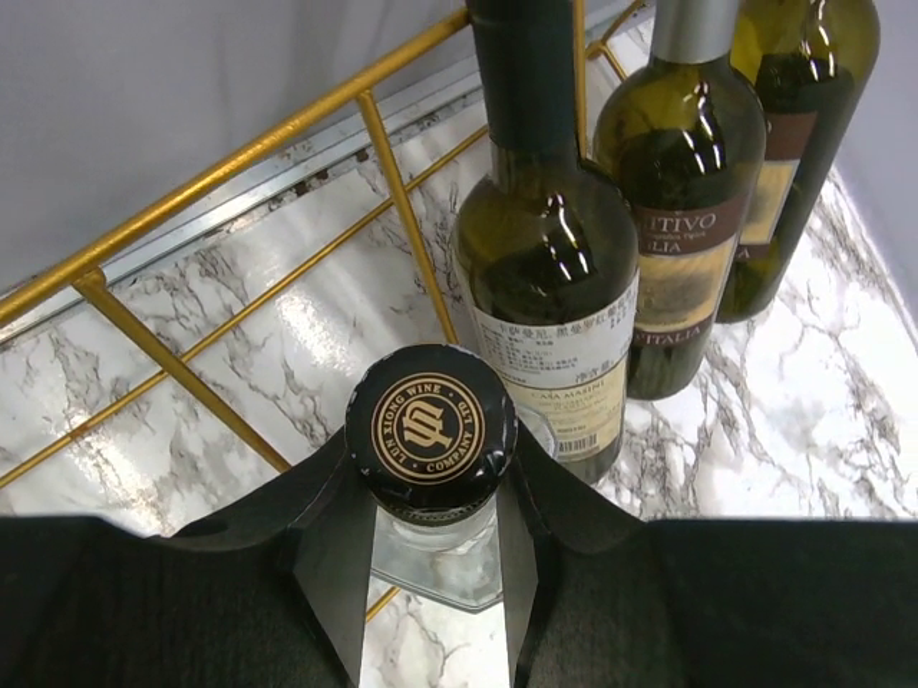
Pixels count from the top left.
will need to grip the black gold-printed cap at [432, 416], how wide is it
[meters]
Best guess: 0.032 meters.

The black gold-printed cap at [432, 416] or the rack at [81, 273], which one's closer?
It looks like the black gold-printed cap is nearer.

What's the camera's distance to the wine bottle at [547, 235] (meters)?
The depth is 0.193 meters.

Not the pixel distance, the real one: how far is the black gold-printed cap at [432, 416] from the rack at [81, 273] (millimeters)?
My estimate is 89 millimeters.

